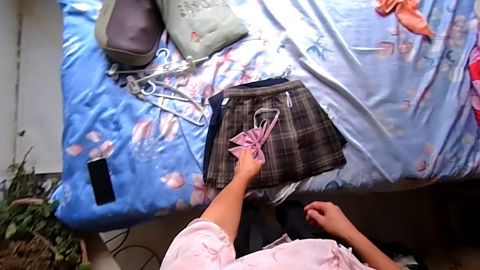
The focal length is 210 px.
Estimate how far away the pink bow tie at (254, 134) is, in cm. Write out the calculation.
Edges: (272, 108), (256, 160)
Real size ≈ 21.1 cm
Apparent size = sqrt((272 - 256)^2 + (160 - 108)^2) = 54 px
Distance from the camera = focal length * real size / apparent size = 210 * 21.1 / 54 = 82.1 cm
